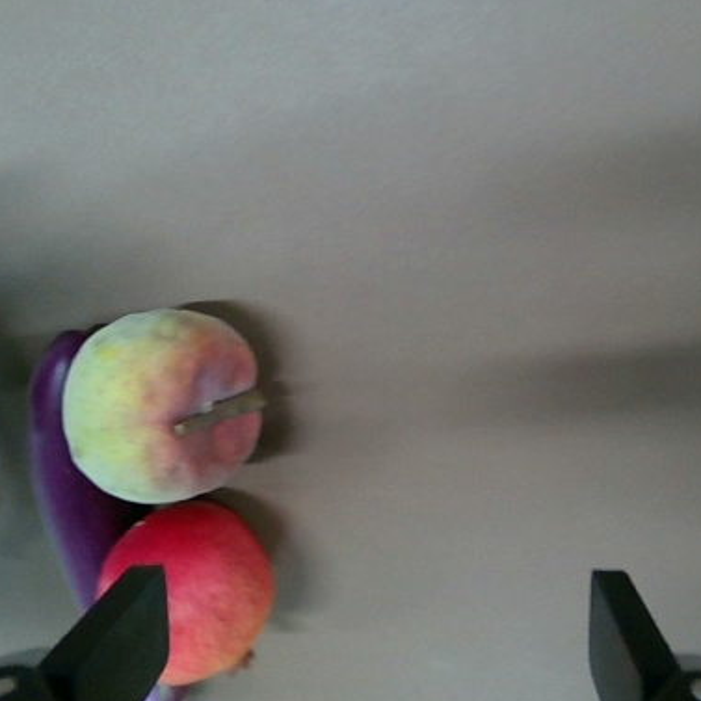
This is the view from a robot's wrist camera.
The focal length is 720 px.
[request] how much further forward from the gripper tips to the fruit seen at column 211, row 555
In inches, please.
[reply] Around 5.5 inches
[request] how much further forward from the gripper tips to the eggplant seen at column 86, row 517
In inches, please.
[reply] Around 6.5 inches
[request] To grab the eggplant seen at column 86, row 517, do I steer left or right?
[reply] Left
[request] In this wrist-cam shot, is the fruit seen at column 211, row 555 right of the fingers?
[reply] No
